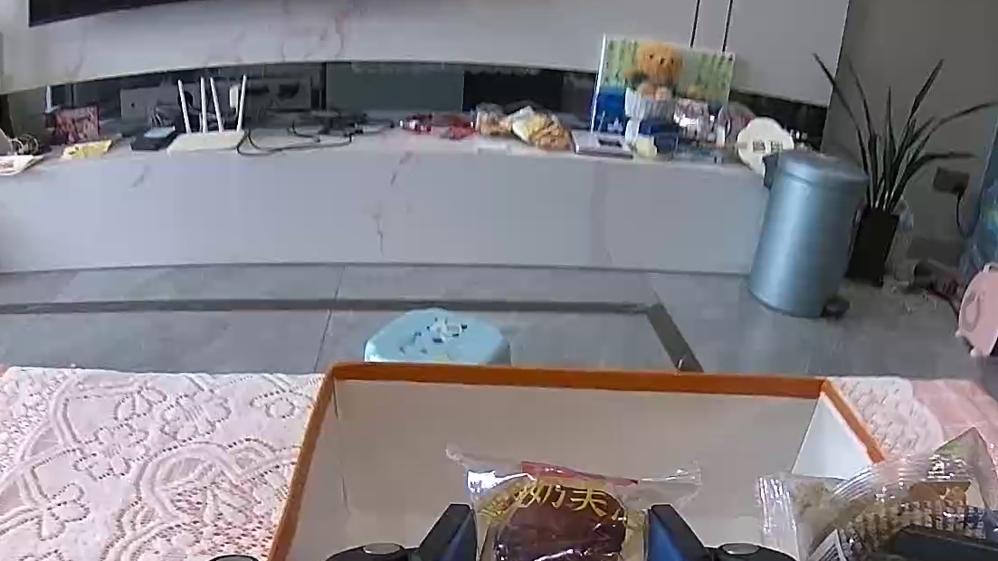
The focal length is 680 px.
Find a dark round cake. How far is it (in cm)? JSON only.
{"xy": [561, 558], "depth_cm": 13.7}
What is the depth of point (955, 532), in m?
0.15
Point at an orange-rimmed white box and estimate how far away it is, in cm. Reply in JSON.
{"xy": [565, 382], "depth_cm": 36.3}
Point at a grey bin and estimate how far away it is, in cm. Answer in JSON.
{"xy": [805, 232], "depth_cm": 155.7}
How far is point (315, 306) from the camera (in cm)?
145.3
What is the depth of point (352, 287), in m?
1.54
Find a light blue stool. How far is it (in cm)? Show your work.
Position in the image: (439, 337)
Endpoints: (372, 334), (507, 339)
Size in the image = sqrt((507 - 372)^2 + (339 - 334)^2) = 135 px
True size: about 22.6 cm
Distance from the camera = focal length * true size / size in the image = 680 * 22.6 / 135 = 113.8 cm
